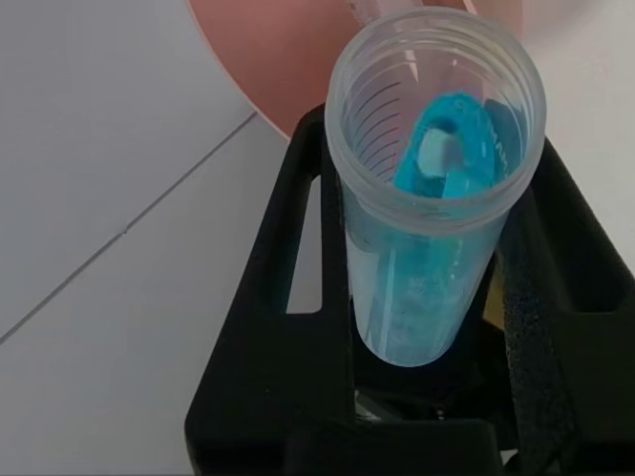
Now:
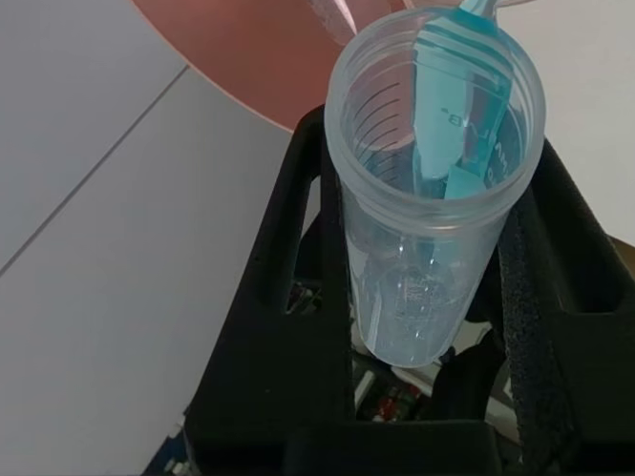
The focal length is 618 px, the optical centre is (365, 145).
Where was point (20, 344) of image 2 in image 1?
[42, 390]
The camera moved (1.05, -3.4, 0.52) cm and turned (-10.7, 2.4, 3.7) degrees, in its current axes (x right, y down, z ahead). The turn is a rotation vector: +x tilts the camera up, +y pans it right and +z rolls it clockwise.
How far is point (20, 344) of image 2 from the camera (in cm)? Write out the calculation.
Match in image 1: (42, 390)
Lens distortion: small
Corrected for the turn = (42, 390) rotated by (10.7, -2.4, -3.7) degrees = (40, 288)
Shift in y = 288 − 344 = -56 px
Pixels from centre = 288 − 145 = 143 px
Depth = (focal length × move down − pixels from centre × move ahead) ÷ shift = (618 × (-3.4) − 143 × 0.52) ÷ (-56) = (-2101.2 − 74.36) ÷ (-56) = -2175.56 ÷ (-56) = 38.8 cm
